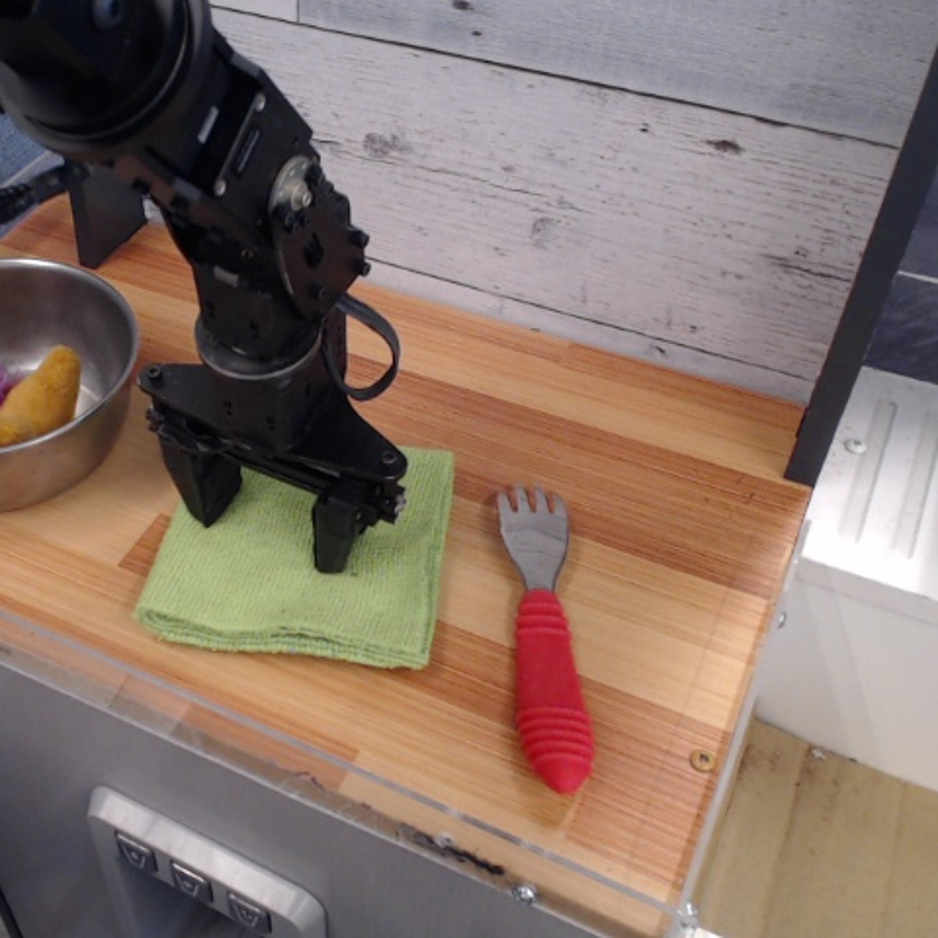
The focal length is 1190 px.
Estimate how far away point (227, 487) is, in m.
0.467
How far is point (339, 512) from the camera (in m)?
0.405
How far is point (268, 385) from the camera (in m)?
0.374
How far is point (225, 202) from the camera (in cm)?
29.3
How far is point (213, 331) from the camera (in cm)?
36.7
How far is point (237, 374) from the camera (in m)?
0.362
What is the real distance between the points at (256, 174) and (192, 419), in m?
0.141
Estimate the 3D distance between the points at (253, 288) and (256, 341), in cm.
2.3
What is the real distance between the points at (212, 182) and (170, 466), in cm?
16.8
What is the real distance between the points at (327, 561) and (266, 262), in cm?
13.5
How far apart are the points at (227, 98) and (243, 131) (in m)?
0.010
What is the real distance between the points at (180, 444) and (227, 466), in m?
0.038
